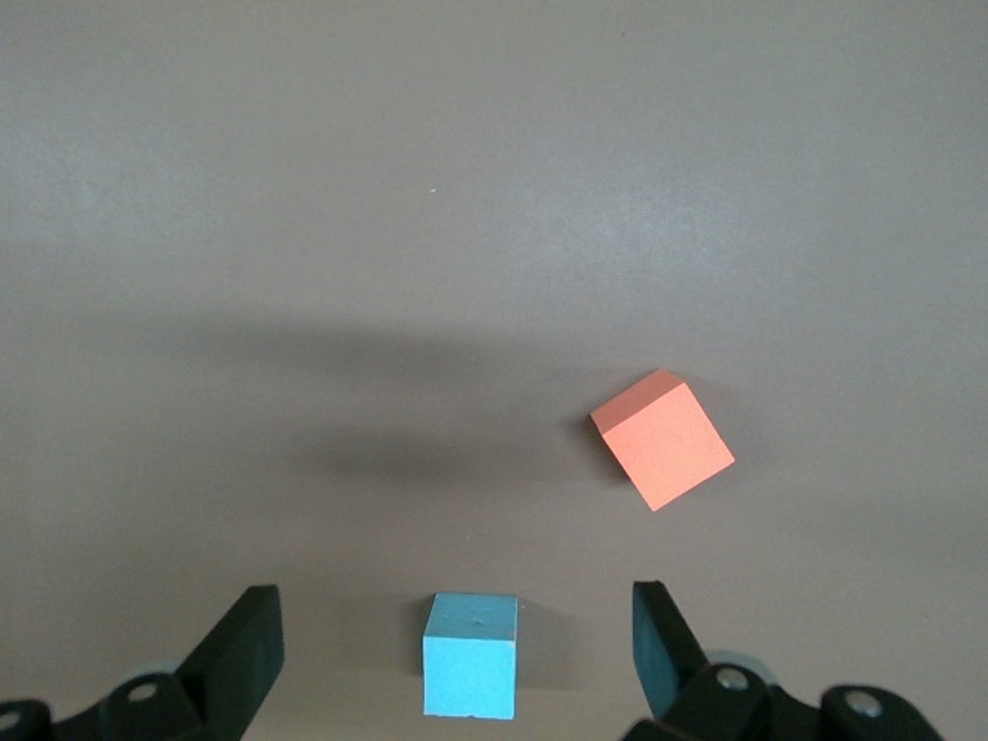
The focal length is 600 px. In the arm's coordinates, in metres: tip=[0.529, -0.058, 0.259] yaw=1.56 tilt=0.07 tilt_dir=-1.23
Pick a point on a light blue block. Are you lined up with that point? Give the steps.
Light blue block: pixel (471, 632)
Going straight down, the gripper lands at: (503, 405)
Gap right in the image ≈ -0.020 m
Gap up in the image ≈ -0.147 m
Image right, in the arm's axes = (cos(yaw), sin(yaw)) = (cos(1.56), sin(1.56)) = (0.011, 1.000)
Image up, in the arm's axes = (-sin(yaw), cos(yaw)) = (-1.000, 0.011)
Move = gap right · image right + gap up · image up = -0.020 · (0.011, 1.000) + (-0.147) · (-1.000, 0.011) = (0.147, -0.022) m
Target = tip + move = (0.529, -0.058) + (0.147, -0.022) = (0.676, -0.080) m
Length of the move = √(0.147² + (-0.022)²) = 0.149 m
Lined up (within 0.02 m)? 0.149 ≥ 0.02, so no
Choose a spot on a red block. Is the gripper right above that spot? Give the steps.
Red block: pixel (656, 431)
Going straight down, the gripper lands at: (503, 405)
Gap right in the image ≈ 0.096 m
Gap up in the image ≈ -0.004 m
Image right, in the arm's axes = (cos(yaw), sin(yaw)) = (cos(1.56), sin(1.56)) = (0.011, 1.000)
Image up, in the arm's axes = (-sin(yaw), cos(yaw)) = (-1.000, 0.011)
Move = gap right · image right + gap up · image up = 0.096 · (0.011, 1.000) + (-0.004) · (-1.000, 0.011) = (0.005, 0.096) m
Target = tip + move = (0.529, -0.058) + (0.005, 0.096) = (0.534, 0.038) m
Length of the move = √(0.005² + 0.096²) = 0.096 m
Lined up (within 0.02 m)? 0.096 ≥ 0.02, so no
